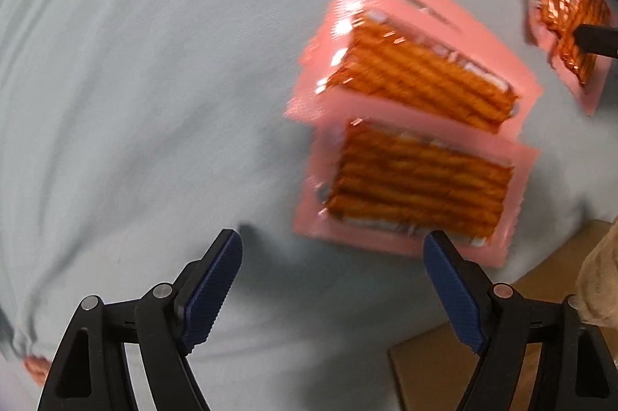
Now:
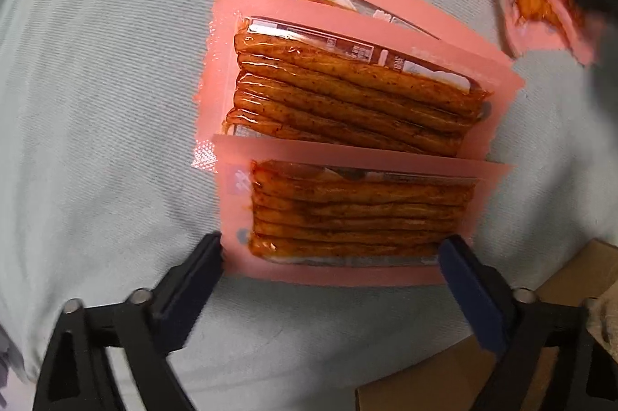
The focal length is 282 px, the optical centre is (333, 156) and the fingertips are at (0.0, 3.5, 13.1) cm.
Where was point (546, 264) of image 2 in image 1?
[556, 236]
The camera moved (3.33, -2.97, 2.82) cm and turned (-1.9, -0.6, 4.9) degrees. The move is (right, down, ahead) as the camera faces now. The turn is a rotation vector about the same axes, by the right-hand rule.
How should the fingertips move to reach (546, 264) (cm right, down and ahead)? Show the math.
Match in image 1: (556, 236)
Lens distortion: too large to triangulate
Depth by eye ≈ 12.3 cm
Right of the camera ≈ 12.7 cm
Down from the camera ≈ 6.5 cm
From the fingertips = (right, down, depth) - fingertips = (12.7, 6.5, 12.3) - (0.0, 3.5, 13.1) = (12.7, 3.0, -0.8) cm
Between the fingers? no
